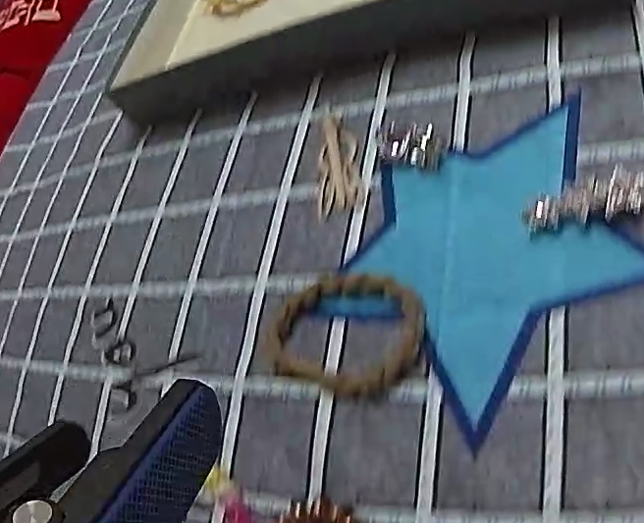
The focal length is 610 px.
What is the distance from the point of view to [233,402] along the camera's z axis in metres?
0.227

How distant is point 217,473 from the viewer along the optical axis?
21.3cm

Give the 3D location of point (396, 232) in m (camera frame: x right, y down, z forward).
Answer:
(0.028, -0.011, 0.227)

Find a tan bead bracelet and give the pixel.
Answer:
(346, 335)

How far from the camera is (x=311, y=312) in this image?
0.749ft

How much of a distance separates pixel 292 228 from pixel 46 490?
0.144 meters

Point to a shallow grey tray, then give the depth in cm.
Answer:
(390, 26), 26.0 cm

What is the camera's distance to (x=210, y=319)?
0.252 m

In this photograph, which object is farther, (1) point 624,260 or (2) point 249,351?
(2) point 249,351

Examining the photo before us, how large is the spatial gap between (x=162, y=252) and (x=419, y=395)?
0.153m

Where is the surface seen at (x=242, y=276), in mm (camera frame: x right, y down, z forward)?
(-34, 6, 254)

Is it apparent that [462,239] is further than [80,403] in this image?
No

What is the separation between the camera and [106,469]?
87mm

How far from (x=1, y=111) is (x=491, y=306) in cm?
96.3

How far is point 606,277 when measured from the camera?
178 mm

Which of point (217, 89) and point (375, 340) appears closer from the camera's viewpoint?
point (375, 340)

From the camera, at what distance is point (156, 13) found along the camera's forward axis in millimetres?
374

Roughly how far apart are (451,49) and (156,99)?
16.8 cm

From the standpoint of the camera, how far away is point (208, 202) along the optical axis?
288 millimetres
